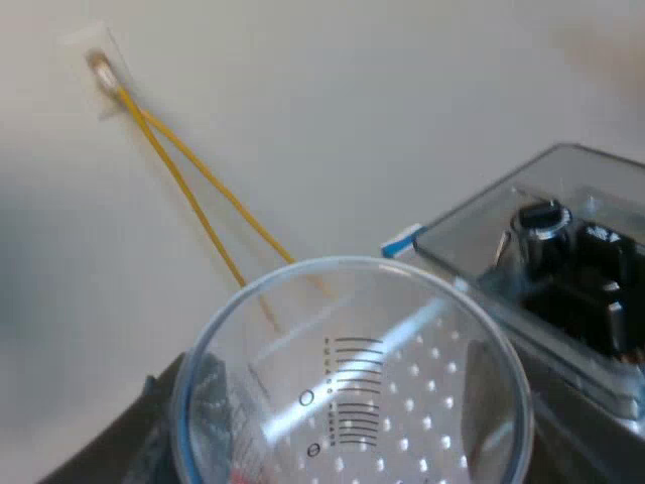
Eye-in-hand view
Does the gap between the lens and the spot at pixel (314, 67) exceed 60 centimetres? Yes.
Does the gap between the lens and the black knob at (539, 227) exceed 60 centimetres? No.
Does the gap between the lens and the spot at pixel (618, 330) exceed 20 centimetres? Yes.
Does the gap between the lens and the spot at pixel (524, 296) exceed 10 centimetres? Yes.
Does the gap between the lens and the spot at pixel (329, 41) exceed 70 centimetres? Yes.
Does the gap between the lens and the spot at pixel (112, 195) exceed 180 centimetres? No.
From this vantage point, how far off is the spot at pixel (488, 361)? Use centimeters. 10.6 centimetres.
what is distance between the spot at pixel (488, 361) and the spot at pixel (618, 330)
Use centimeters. 22.6 centimetres.
